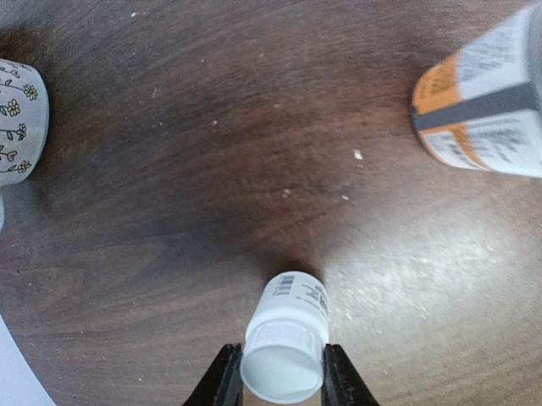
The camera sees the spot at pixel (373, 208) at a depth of 135 millimeters.
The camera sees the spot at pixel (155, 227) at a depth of 148 millimeters.
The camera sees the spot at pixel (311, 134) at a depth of 132 millimeters.
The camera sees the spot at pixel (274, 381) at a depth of 82 millimeters.
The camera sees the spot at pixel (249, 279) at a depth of 148 millimeters.
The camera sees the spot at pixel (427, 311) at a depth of 143 millimeters.
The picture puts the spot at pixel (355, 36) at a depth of 120 millimeters.
